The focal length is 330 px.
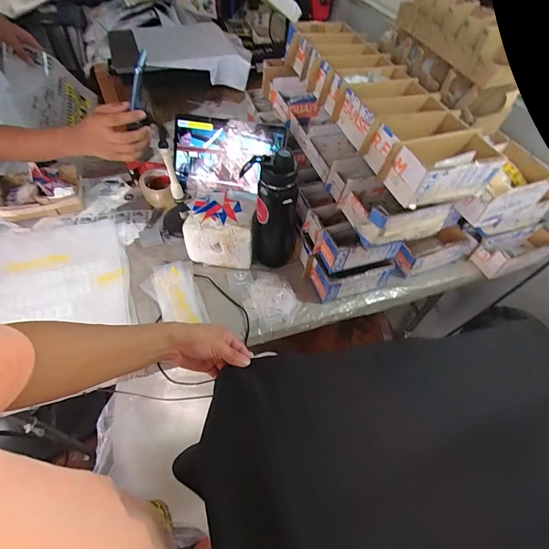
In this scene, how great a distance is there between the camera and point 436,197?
55.7 cm

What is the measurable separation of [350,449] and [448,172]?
435 millimetres

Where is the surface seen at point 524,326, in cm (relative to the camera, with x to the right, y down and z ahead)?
(42.6, 8.9, 56.2)

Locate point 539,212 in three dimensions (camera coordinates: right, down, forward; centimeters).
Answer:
(60.0, -14.1, 74.7)

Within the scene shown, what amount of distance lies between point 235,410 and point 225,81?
56.12 inches

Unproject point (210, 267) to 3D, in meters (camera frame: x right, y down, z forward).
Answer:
(-0.153, -0.016, 0.791)

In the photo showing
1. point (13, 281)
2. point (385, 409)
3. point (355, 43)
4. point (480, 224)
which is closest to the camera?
point (385, 409)

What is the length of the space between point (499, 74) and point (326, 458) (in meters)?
0.74

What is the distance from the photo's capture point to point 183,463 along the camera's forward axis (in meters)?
0.49

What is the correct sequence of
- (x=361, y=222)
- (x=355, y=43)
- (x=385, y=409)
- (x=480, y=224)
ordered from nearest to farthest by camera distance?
(x=385, y=409)
(x=361, y=222)
(x=480, y=224)
(x=355, y=43)

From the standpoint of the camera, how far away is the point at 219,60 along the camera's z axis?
135.8 cm

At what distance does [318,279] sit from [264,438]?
0.36 metres

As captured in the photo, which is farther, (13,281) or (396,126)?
(13,281)

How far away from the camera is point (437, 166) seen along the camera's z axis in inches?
19.82

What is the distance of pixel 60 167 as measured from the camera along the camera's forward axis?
0.89m

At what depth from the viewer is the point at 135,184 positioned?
3.138 ft

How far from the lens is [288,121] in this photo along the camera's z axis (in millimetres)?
809

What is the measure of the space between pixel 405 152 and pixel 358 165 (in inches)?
5.07

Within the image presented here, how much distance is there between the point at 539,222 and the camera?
0.81 m

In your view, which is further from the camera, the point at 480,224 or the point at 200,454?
the point at 480,224

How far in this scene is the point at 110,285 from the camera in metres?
0.73

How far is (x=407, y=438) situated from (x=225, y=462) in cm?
25.3
